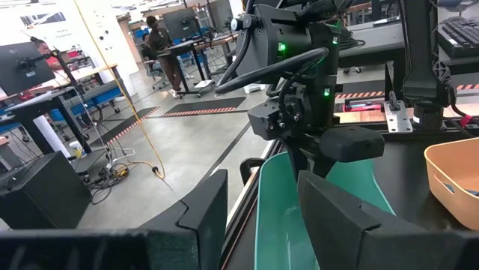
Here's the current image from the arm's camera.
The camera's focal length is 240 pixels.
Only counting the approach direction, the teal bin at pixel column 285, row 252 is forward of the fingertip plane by 8 inches.
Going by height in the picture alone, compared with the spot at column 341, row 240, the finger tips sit higher.
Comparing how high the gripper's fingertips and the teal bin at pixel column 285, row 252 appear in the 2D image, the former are higher.
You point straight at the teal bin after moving 2 inches to the right and 10 inches down.
